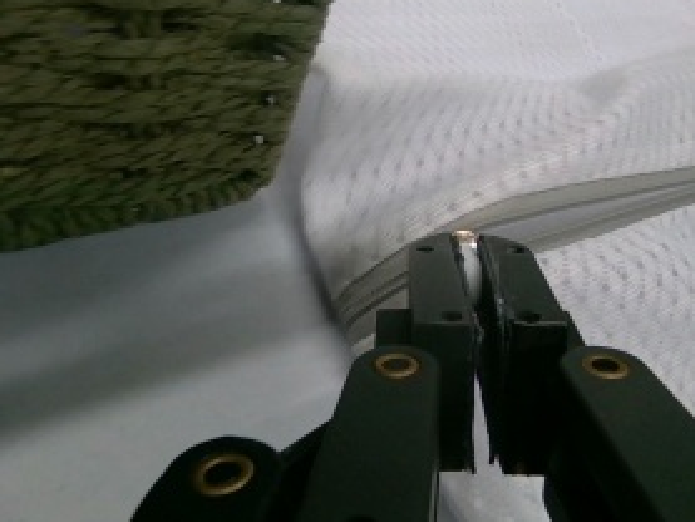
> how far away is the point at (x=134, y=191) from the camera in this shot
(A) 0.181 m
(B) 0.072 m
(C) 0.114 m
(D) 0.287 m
C
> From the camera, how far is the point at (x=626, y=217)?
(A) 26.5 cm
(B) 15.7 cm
B
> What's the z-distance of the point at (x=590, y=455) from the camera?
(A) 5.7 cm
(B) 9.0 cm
A
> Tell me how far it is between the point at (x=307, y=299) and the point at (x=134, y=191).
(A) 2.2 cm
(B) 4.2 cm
B
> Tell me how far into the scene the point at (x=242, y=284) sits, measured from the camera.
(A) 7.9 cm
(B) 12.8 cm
B
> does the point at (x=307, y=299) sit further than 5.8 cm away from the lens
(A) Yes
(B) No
A
